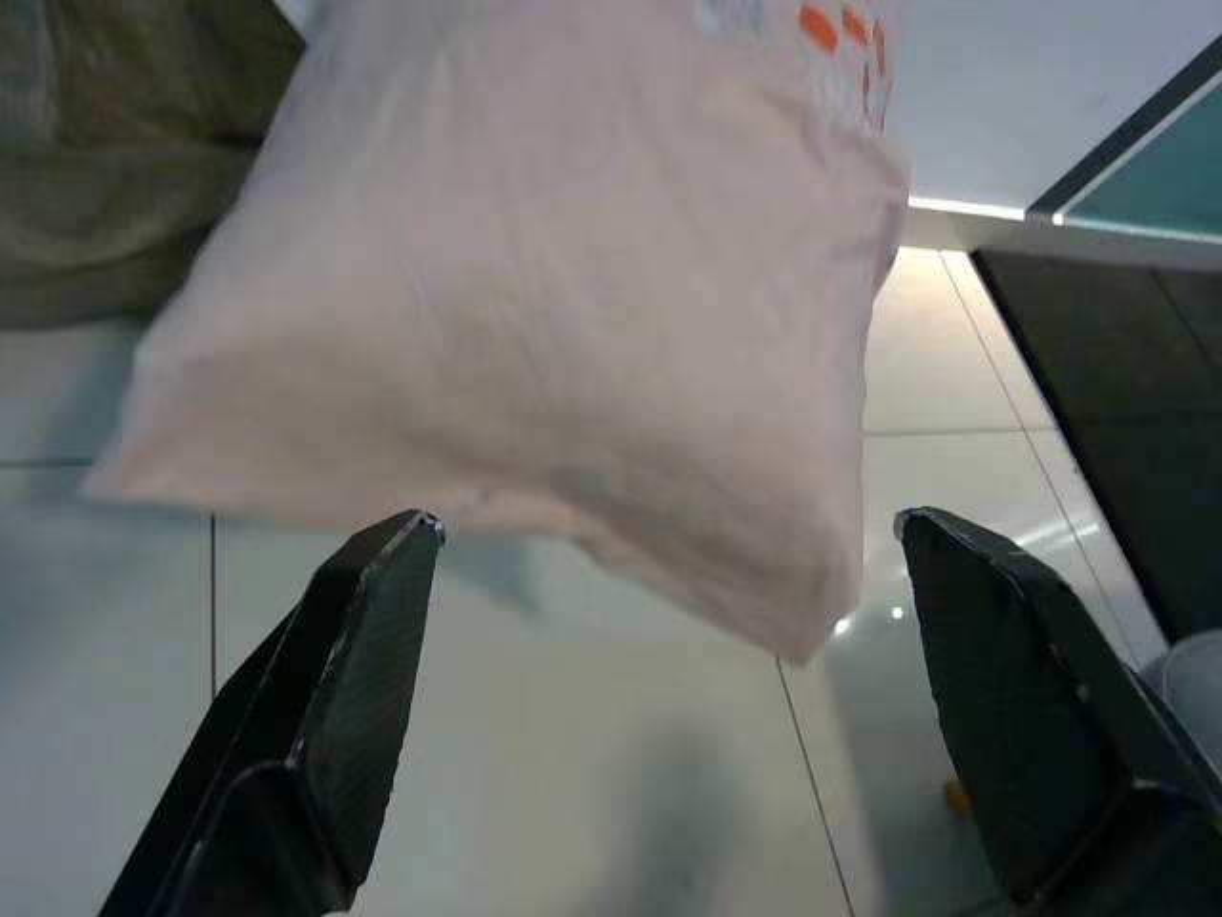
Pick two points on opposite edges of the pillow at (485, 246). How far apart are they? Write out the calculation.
Actual size: about 33.8 cm
Opposite edges: (244, 189), (866, 337)
Size in pixels = sqrt((866 - 244)^2 + (337 - 189)^2) = 639 px
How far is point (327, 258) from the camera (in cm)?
34.7
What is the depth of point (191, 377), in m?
0.352
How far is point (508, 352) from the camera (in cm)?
37.0
